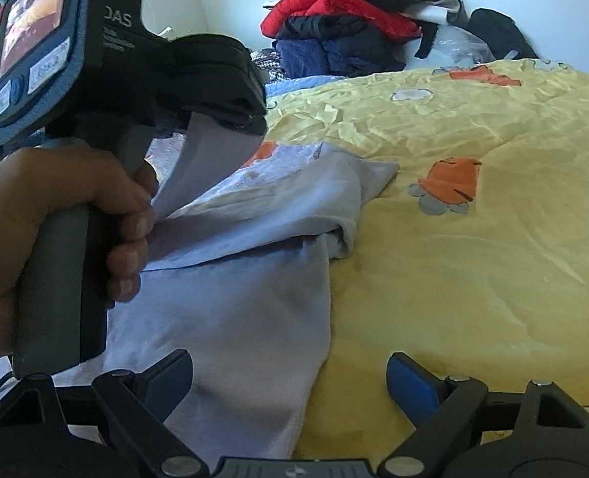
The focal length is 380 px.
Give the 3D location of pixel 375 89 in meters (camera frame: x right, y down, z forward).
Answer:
(0.129, -0.243, 0.574)

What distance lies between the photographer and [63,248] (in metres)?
0.118

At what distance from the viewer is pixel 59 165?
0.112m

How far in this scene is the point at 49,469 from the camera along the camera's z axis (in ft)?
0.146

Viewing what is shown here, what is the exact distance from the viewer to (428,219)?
9.36 inches

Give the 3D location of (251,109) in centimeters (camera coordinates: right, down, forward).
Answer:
(-2.2, -6.7, 18.9)

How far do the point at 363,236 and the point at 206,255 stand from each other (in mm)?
105

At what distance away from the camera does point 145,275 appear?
0.264 m

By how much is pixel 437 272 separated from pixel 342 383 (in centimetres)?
8.3

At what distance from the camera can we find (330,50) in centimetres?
137.2

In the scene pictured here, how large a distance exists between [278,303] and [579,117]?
0.399m

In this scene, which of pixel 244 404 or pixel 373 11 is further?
pixel 373 11

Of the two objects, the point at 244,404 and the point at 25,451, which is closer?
the point at 25,451

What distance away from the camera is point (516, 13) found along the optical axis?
1.393m

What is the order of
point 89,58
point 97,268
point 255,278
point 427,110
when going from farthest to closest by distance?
point 427,110 → point 255,278 → point 97,268 → point 89,58

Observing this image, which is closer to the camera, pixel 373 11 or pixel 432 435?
pixel 432 435

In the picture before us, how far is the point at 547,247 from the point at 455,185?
92 millimetres

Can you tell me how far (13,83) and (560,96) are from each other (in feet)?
1.863

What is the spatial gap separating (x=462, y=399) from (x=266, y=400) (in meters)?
0.089

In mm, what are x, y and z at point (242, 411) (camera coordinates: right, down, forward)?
(-21, 70, 143)

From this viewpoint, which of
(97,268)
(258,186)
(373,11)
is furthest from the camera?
(373,11)

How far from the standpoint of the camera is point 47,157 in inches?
4.30

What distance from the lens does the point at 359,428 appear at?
0.131 meters
